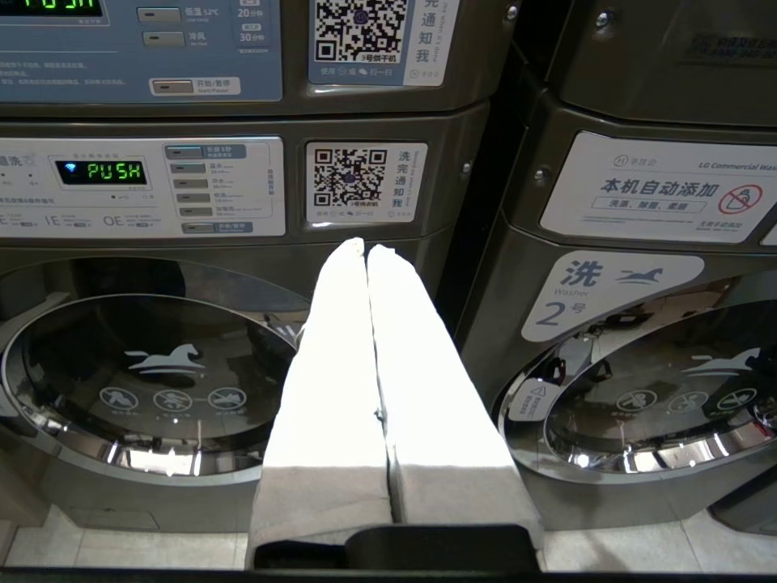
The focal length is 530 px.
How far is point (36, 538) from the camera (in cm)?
115.2
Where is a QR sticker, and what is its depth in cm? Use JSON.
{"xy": [358, 25], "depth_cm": 36.4}
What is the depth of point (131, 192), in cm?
45.5
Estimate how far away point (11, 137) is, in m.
0.415
